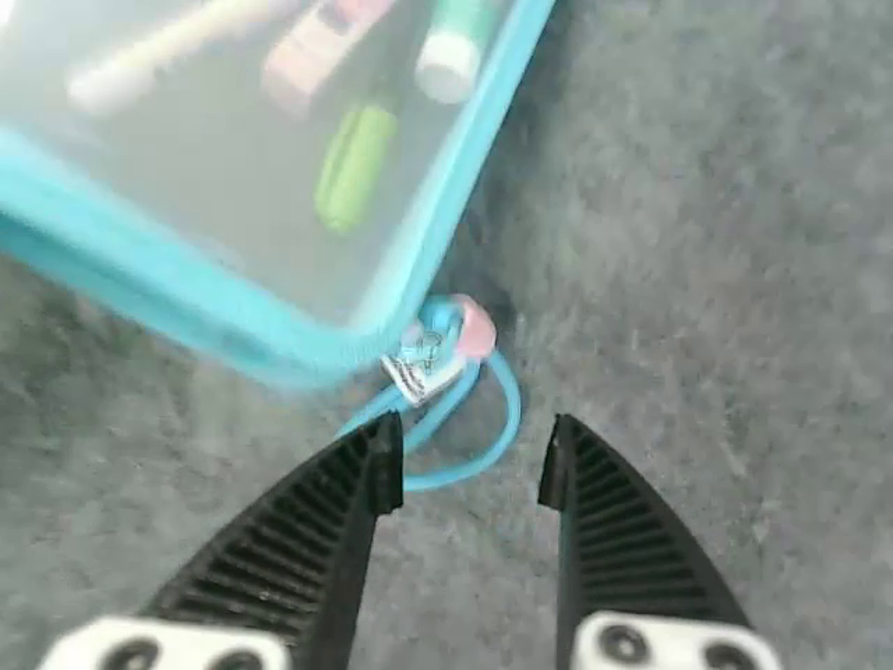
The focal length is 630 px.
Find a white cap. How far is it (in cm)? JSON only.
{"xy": [448, 66], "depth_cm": 20.4}
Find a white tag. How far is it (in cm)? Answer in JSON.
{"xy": [420, 377], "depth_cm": 24.2}
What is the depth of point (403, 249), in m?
0.184
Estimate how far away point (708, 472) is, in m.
0.264
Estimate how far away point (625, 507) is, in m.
0.103
